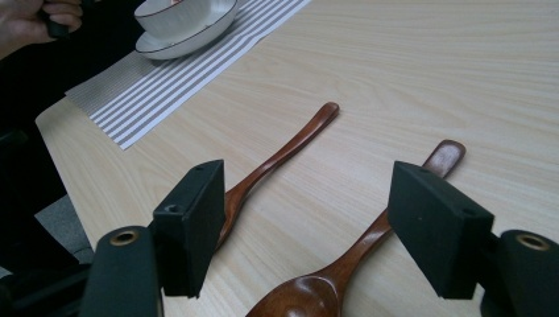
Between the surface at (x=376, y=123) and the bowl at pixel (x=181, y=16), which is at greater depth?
The bowl at pixel (x=181, y=16).
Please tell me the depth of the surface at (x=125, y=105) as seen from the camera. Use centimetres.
About 40.4cm.
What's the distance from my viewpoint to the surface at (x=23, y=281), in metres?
About 0.319m.
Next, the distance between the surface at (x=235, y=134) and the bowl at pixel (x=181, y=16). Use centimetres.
About 24.1cm.
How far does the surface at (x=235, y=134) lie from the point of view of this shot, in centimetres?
About 27.2cm.
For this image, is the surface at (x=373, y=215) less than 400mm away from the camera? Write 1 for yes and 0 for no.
1
